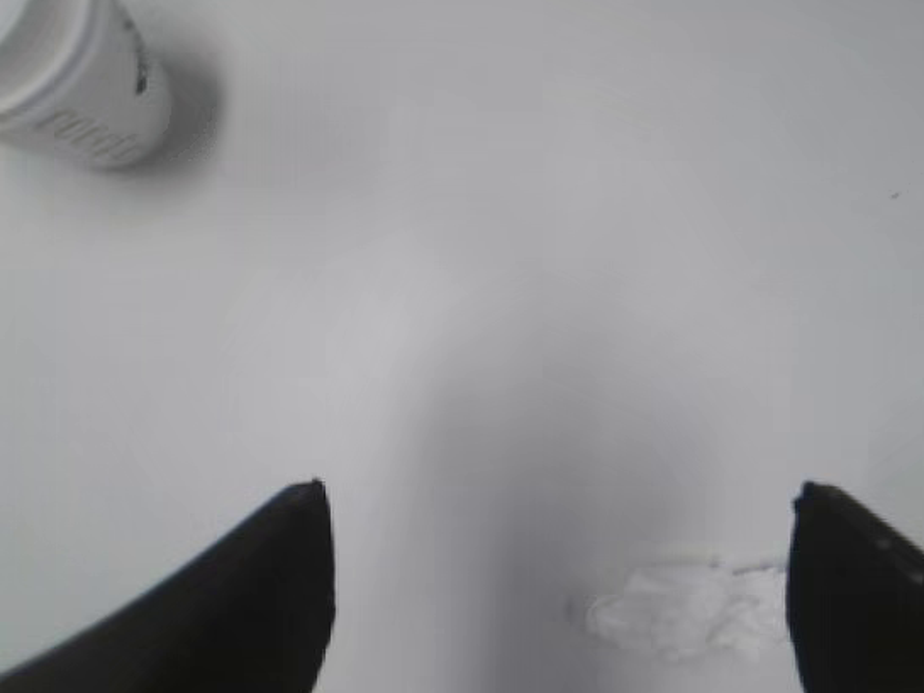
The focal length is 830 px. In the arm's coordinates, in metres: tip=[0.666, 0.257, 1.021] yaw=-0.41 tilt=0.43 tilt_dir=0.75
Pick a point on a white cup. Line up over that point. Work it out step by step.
White cup: pixel (68, 55)
Going straight down, the gripper lands at: (452, 419)
Error right in the image ≈ -0.122 m
Error up in the image ≈ 0.117 m
Image right, in the arm's axes = (cos(yaw), sin(yaw)) = (cos(-0.41), sin(-0.41)) = (0.917, -0.399)
Image up, in the arm's axes = (-sin(yaw), cos(yaw)) = (0.399, 0.917)
Move = error right × image right + error up × image up = -0.122 × (0.917, -0.399) + 0.117 × (0.399, 0.917) = (-0.065, 0.156) m
Target = tip + move = (0.666, 0.257) + (-0.065, 0.156) = (0.601, 0.413) m
Distance to move = √((-0.065)² + 0.156²) = 0.169 m
Lined up already (within 0.02 m)? 0.169 ≥ 0.02, so no
